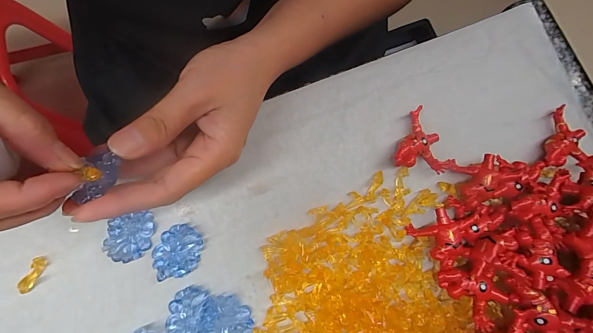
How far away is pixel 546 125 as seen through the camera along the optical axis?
0.766ft

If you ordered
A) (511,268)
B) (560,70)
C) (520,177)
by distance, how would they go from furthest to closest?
(560,70) > (520,177) > (511,268)

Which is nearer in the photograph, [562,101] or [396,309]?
[396,309]

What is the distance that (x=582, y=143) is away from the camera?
0.741 feet

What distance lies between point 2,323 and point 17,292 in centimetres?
2.0

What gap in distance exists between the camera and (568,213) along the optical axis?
0.198m

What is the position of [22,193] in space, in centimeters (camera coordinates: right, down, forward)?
(-11.0, 1.1, 12.2)

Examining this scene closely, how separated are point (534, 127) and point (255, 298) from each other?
24.7 cm

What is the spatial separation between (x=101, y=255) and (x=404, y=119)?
237 mm

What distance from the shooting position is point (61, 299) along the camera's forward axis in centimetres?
20.2

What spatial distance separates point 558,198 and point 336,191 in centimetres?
14.5

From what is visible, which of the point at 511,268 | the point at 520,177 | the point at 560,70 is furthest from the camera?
the point at 560,70

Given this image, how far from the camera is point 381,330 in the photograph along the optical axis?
192mm

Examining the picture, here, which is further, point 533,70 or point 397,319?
point 533,70

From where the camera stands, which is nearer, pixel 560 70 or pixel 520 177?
pixel 520 177

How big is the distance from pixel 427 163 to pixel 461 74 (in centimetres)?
8.3

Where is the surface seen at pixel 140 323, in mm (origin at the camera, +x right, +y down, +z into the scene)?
(-103, 104, 202)

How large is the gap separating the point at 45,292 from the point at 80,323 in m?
0.031

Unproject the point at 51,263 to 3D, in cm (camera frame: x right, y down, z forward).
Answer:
(-16.3, 6.5, 20.4)

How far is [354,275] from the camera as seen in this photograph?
0.207 metres

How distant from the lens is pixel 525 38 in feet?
0.780

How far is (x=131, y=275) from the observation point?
8.15 inches

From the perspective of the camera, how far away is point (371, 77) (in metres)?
0.234
